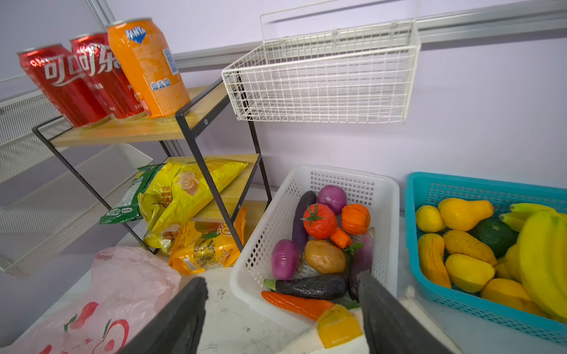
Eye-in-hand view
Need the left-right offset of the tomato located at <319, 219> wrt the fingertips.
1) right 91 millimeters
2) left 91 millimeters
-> 1)
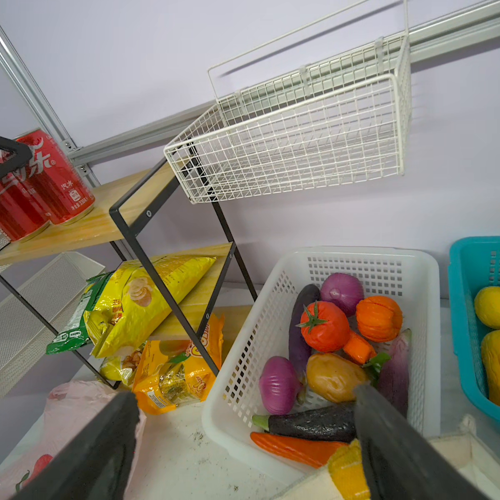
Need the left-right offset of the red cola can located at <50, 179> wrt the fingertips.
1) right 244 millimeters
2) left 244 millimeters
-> 2)
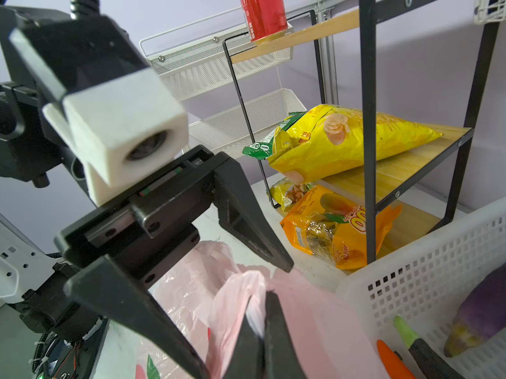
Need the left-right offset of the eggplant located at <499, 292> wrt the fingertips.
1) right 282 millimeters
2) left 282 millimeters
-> 1)
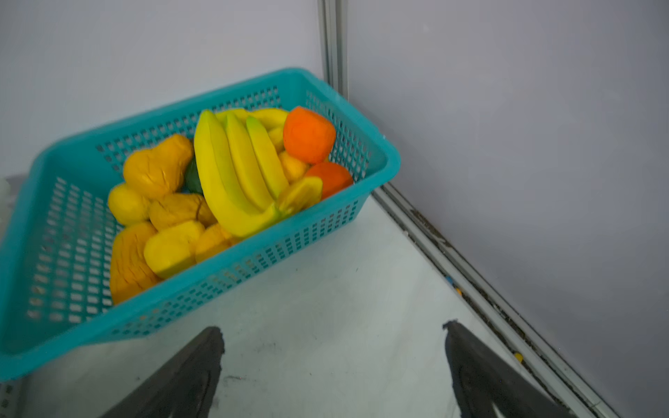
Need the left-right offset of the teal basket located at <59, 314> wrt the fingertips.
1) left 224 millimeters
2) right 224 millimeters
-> 1)
